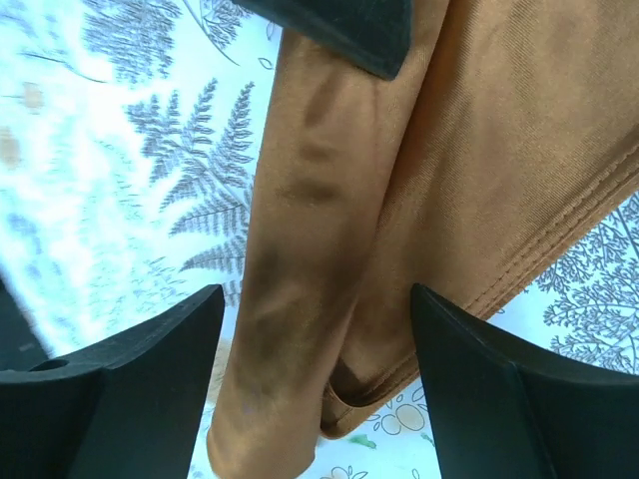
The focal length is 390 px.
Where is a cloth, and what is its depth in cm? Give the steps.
Pixel: (451, 177)
Edges: (253, 208), (551, 262)
Size in pixels = sqrt((551 - 253)^2 + (262 - 208)^2) = 303 px
Actual size ≈ 10.4 cm
Distance from the camera = focal length * actual size / size in pixels = 390 * 10.4 / 303 = 13.4 cm
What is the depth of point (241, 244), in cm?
17.9
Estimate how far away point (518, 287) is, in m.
0.14
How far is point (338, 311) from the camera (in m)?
0.14
